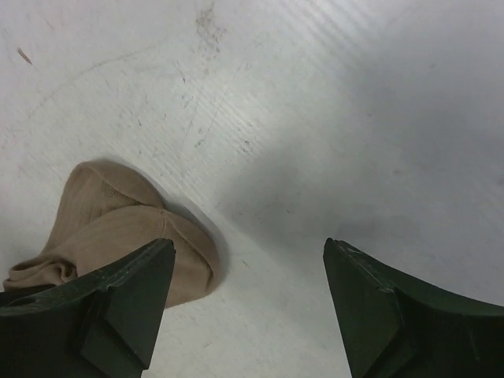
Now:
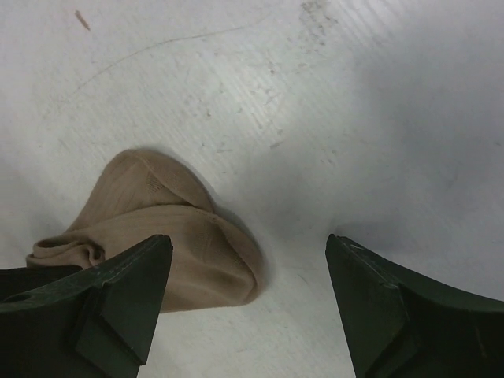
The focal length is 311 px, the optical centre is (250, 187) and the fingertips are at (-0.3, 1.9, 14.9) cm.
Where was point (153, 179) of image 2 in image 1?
[107, 186]
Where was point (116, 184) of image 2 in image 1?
[77, 198]
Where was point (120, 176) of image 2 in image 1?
[79, 190]
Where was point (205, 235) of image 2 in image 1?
[158, 230]
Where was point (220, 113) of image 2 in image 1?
[150, 122]
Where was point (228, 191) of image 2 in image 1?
[170, 189]
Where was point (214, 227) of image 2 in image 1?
[165, 222]
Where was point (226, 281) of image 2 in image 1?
[187, 276]
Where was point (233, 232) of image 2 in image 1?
[183, 224]
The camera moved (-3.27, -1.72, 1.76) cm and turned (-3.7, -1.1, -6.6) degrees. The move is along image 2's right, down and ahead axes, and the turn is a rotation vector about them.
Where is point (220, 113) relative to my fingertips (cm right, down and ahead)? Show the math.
Same point in image 1: (150, 122)
Lens distortion: small
Corrected for the turn = (150, 122) rotated by (3.7, 1.1, 6.6) degrees = (164, 90)
Shift in x = 164 - 220 = -56 px
Pixels from centre = 164 - 250 = -86 px
Depth = (focal length · move right - pixels from centre · move ahead) / shift = (311 · (-3.27) - (-86) · 1.76) / (-56) = (-1016.97 - (-151.36)) / (-56) = -865.61 / (-56) = 15.5 cm
Right of the camera = (x - centre x) · depth / focal length = (220 - 250) · 15.5 / 311 = -1.5 cm
Down from the camera = (y - centre y) · depth / focal length = (113 - 187) · 15.5 / 311 = -3.7 cm
Offset = (right, down, depth) - fingertips = (-1.5, -3.7, 15.5) - (-0.3, 1.9, 14.9) = (-1.2, -5.6, 0.6) cm
Between the fingers? no
